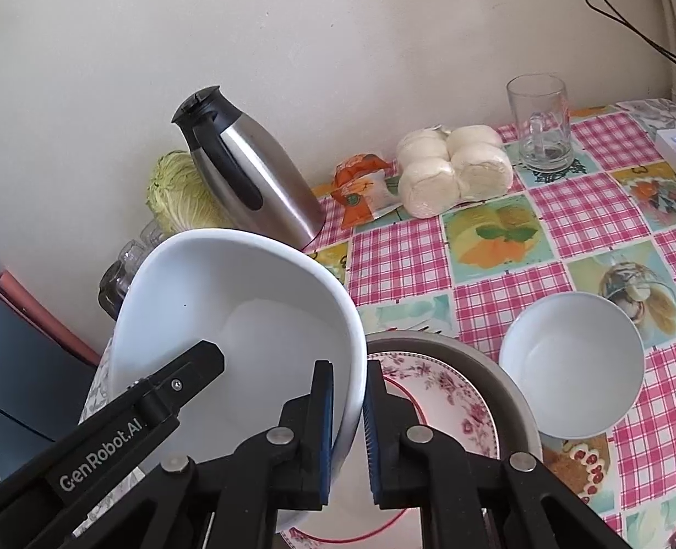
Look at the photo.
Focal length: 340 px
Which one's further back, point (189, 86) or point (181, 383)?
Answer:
point (189, 86)
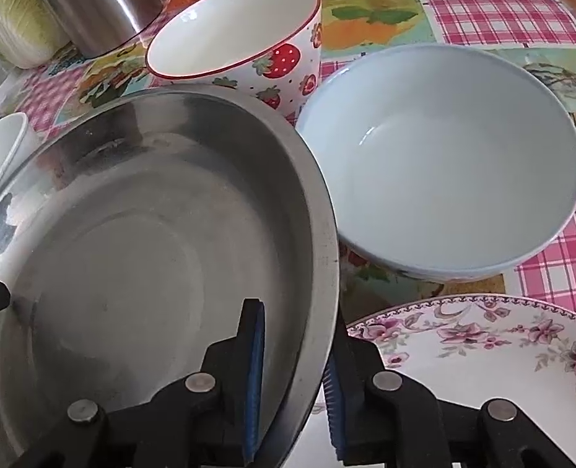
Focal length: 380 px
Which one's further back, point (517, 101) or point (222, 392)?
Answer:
point (517, 101)
